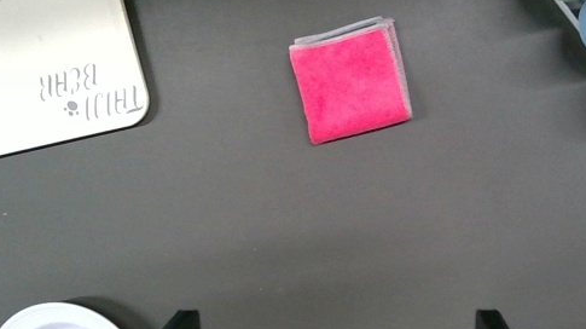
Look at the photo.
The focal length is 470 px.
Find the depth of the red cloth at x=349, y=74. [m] 0.530 meters
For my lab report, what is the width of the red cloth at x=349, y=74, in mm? 120 millimeters
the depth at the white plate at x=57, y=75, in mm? 580 millimeters
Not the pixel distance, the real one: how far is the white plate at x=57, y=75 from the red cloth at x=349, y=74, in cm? 37.1 centimeters
